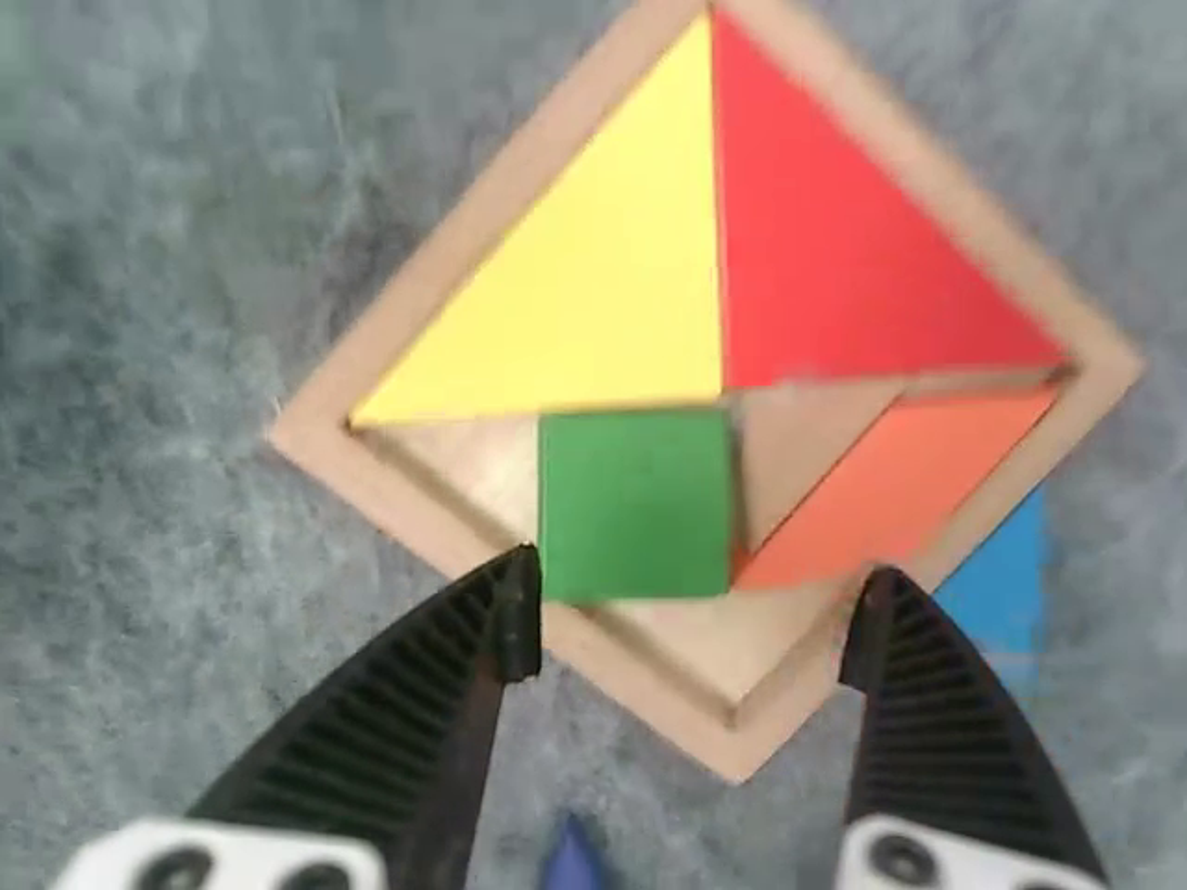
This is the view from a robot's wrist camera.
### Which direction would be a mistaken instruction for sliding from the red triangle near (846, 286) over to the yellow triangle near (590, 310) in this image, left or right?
Right

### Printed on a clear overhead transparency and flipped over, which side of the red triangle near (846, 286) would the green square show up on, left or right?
Right

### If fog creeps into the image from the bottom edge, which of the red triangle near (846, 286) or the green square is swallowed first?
The green square

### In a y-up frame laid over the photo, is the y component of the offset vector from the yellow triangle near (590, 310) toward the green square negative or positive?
Negative

